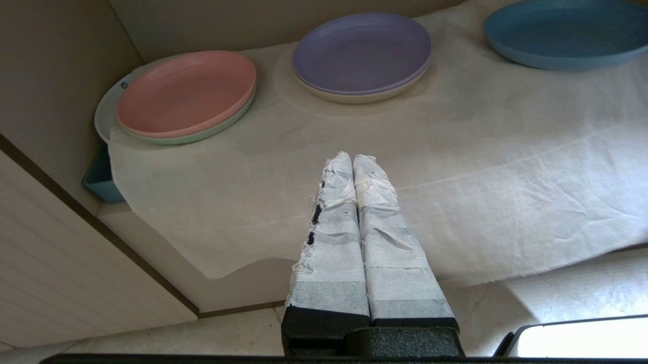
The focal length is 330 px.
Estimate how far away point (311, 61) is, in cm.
49.4
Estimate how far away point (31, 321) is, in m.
0.67
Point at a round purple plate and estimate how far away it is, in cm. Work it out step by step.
Pixel: (363, 53)
Endpoints: (294, 53), (431, 53)
Size in the image = 431 - 294 = 137 px
Actual size: about 19.7 cm
Depth = focal length * actual size / size in the image = 330 * 19.7 / 137 = 47.5 cm
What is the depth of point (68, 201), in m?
0.42
